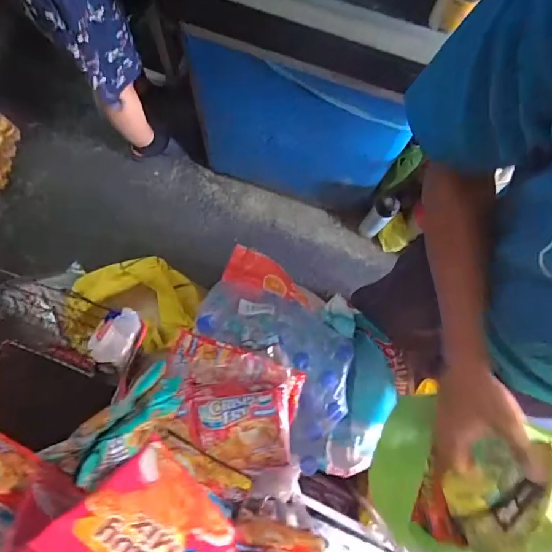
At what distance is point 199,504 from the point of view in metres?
0.349

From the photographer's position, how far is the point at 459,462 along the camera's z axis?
0.489 m

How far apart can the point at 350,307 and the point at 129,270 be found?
0.487m

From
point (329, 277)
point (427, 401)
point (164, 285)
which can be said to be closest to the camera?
point (427, 401)

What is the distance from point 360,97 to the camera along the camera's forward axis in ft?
2.722

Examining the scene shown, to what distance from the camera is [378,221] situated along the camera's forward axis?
1.298 m

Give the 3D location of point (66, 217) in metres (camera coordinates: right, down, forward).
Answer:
(-0.725, -0.209, 1.442)

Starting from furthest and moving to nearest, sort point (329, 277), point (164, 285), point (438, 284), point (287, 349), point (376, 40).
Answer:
point (329, 277), point (164, 285), point (287, 349), point (376, 40), point (438, 284)

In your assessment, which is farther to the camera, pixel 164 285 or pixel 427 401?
pixel 164 285

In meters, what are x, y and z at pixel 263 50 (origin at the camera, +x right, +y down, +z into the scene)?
(-0.024, -0.430, 0.773)

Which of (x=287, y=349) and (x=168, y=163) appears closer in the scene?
(x=287, y=349)

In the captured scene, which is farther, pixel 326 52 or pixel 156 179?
pixel 156 179

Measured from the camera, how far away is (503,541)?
48.9 cm

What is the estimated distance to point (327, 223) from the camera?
1440 millimetres

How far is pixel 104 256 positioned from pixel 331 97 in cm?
95.3

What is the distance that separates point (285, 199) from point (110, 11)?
2.502 feet

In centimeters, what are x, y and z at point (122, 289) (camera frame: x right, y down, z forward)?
(-33.4, 2.6, 91.7)

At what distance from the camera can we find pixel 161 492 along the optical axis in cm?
33.5

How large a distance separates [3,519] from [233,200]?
1.205 meters

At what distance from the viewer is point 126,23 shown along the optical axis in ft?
2.900

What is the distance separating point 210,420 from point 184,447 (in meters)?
0.133

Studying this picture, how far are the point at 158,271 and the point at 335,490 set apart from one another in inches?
30.43

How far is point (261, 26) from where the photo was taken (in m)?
0.718
